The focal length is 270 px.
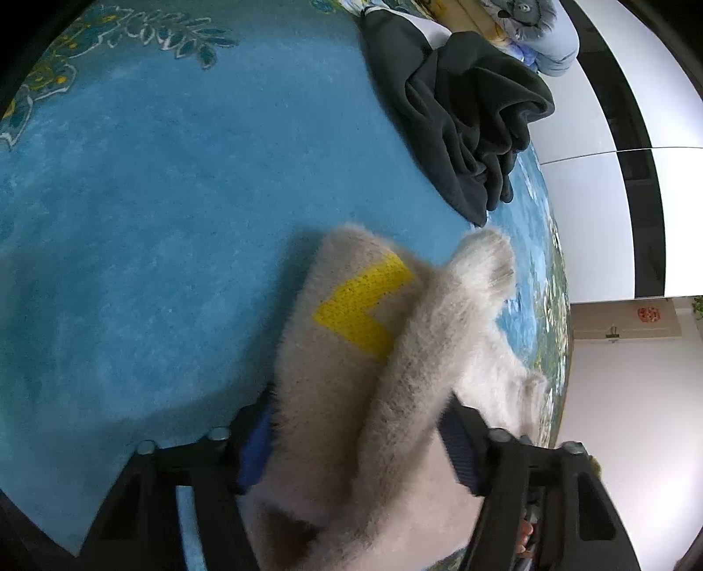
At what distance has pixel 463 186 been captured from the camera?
0.877 ft

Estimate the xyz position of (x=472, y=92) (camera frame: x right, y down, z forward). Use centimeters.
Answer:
(12.9, -23.9, 20.6)

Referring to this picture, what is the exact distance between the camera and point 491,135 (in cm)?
22.9

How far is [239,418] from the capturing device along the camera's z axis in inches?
3.34

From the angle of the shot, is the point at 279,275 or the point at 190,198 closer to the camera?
the point at 190,198

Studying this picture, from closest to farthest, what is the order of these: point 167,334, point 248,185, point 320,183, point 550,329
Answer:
point 167,334
point 248,185
point 320,183
point 550,329

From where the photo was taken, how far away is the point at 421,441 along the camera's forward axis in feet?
0.303

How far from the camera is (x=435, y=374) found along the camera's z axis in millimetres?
95

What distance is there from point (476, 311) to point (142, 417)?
5.68 inches

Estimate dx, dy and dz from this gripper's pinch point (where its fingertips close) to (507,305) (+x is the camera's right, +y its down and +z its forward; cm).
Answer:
(23.1, -4.0, 23.5)

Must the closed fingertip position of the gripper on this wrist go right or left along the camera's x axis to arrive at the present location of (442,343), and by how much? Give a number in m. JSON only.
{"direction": "right", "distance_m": 0.033}

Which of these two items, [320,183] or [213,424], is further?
[320,183]

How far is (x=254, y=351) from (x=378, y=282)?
64mm

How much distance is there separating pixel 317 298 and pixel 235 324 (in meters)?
0.039

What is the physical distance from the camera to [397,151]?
20.2 cm

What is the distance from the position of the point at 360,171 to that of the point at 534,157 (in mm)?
1233

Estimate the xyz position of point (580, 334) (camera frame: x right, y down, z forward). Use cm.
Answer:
(267.2, 31.1, 238.1)

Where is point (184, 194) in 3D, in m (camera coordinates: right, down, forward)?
(-0.075, -0.050, 0.094)

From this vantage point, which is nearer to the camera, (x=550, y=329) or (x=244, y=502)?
(x=244, y=502)

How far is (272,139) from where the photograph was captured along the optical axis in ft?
0.405

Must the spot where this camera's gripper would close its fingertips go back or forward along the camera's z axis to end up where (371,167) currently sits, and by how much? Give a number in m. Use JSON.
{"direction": "forward", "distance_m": 0.047}

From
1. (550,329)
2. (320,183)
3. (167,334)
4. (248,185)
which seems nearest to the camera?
(167,334)

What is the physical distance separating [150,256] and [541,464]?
0.162 m

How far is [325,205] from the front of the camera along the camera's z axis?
14.8cm

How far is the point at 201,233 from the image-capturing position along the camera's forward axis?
0.100 metres

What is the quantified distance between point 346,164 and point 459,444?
169 mm

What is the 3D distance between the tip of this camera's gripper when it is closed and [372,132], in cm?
18.3
